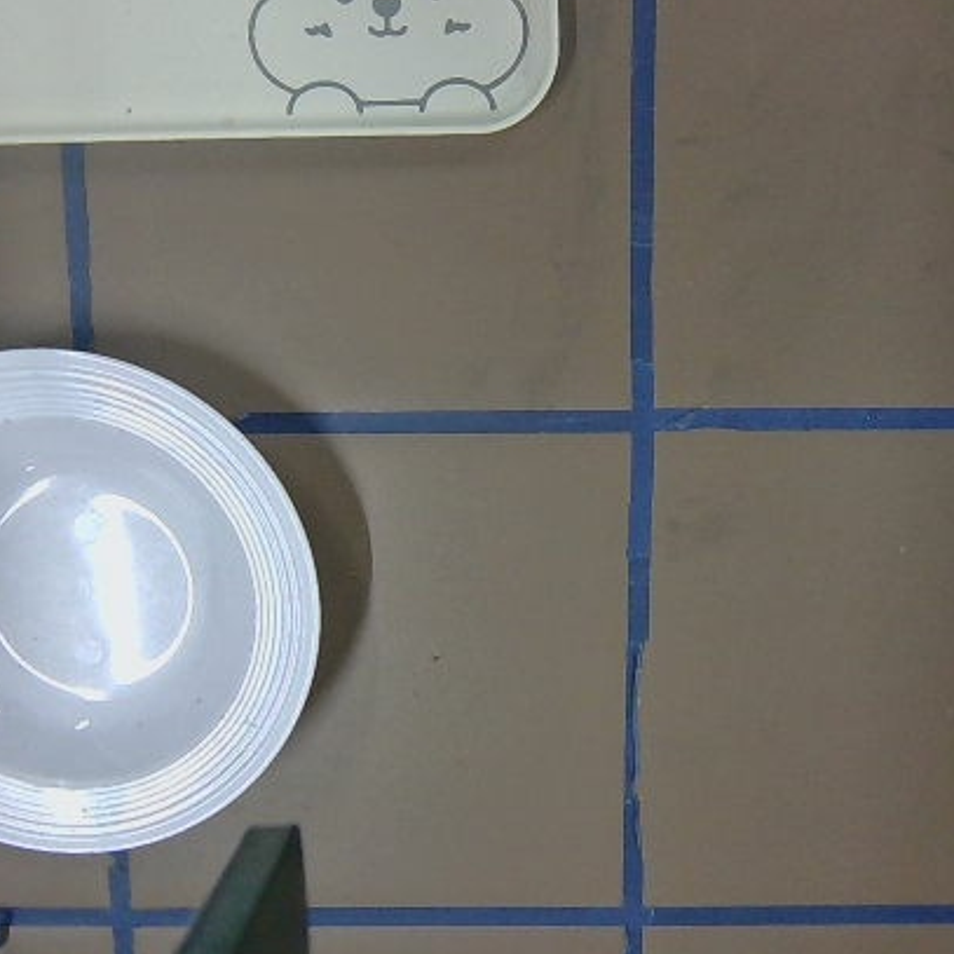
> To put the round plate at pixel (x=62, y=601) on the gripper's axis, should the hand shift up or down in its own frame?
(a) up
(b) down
(b) down
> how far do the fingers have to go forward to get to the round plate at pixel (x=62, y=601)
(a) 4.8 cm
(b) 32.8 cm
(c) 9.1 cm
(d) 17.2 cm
(b) 32.8 cm
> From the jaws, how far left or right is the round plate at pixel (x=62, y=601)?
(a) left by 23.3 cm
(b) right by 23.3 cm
(a) left by 23.3 cm
